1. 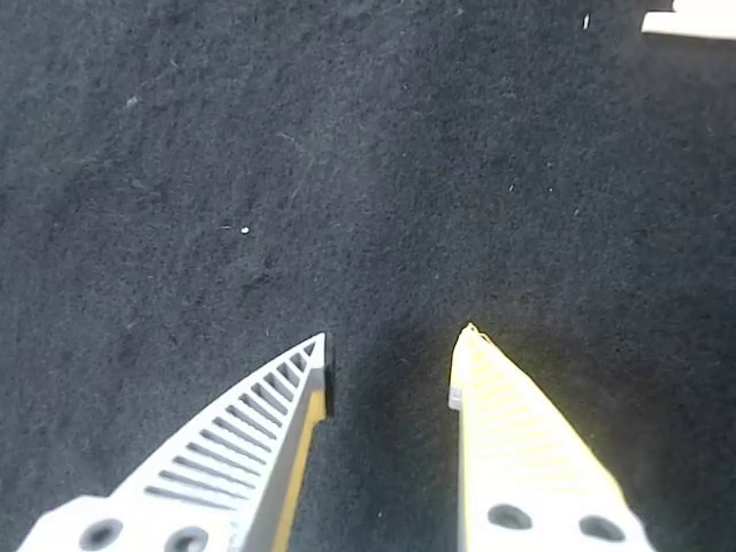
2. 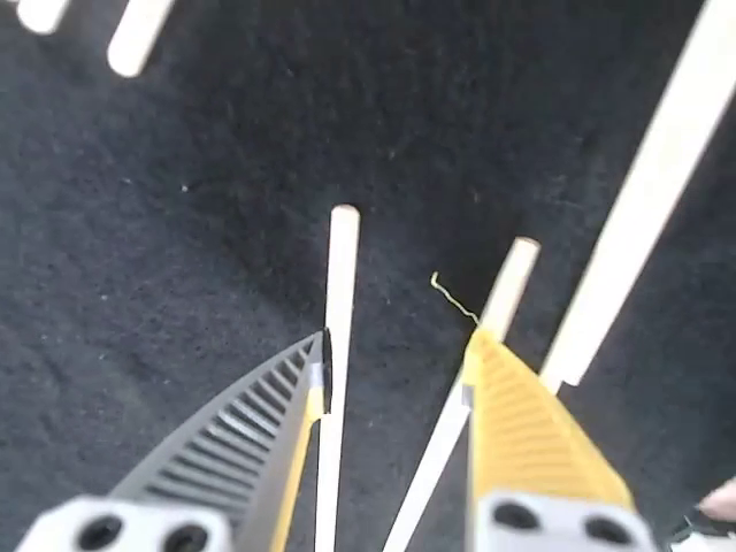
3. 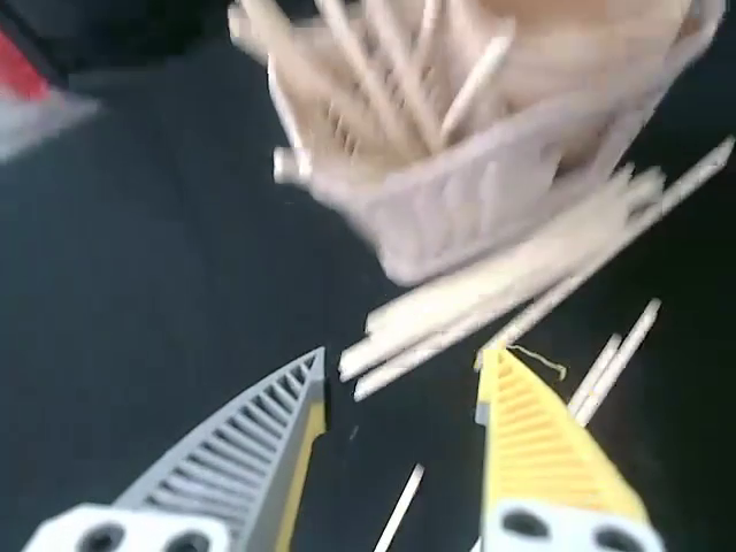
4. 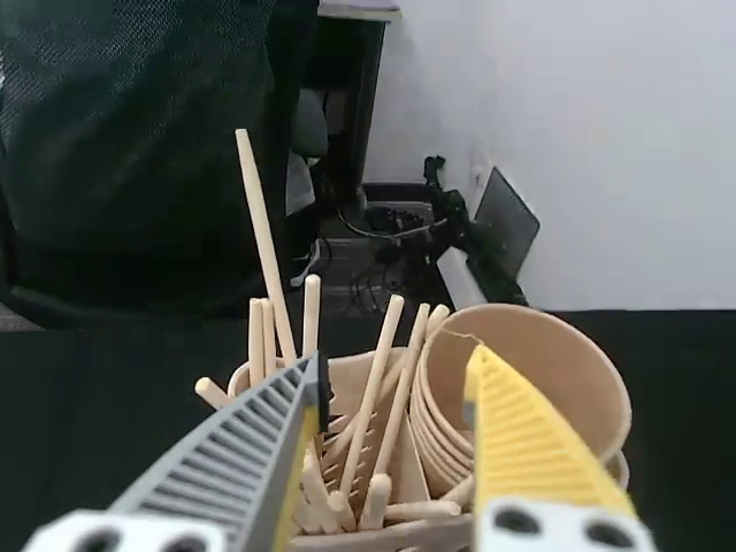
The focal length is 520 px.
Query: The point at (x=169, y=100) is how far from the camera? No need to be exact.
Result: The depth is 59 centimeters.
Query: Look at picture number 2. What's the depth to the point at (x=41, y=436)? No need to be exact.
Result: That's 14 centimeters.
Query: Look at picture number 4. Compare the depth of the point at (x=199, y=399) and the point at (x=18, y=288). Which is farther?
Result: The more distant is the point at (x=18, y=288).
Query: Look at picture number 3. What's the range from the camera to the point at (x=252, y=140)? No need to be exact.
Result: That's 37 centimeters.
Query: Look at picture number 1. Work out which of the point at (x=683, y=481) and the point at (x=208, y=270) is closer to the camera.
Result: Should be the point at (x=683, y=481).
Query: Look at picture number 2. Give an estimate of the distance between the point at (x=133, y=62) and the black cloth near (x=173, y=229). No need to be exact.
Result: 3 centimeters
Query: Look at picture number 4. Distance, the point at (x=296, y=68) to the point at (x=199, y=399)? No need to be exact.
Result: It comes to 42 centimeters.
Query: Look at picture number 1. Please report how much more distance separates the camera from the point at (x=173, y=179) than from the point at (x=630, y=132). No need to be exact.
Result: Around 3 centimeters, I think.
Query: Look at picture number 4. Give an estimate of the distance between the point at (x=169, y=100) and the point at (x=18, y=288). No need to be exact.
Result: They're about 40 centimeters apart.
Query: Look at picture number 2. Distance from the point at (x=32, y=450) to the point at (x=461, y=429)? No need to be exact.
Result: Around 12 centimeters.
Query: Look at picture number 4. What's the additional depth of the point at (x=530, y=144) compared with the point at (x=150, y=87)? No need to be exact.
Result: Something like 52 centimeters.
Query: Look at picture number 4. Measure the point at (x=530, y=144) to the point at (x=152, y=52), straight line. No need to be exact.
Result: My estimate is 79 centimeters.
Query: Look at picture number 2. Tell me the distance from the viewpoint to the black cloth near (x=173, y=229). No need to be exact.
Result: 12 centimeters from the camera.
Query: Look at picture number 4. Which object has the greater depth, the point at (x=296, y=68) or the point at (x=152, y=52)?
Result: Farther: the point at (x=296, y=68)
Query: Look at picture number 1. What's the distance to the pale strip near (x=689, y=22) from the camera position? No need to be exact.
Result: About 14 centimeters from the camera.
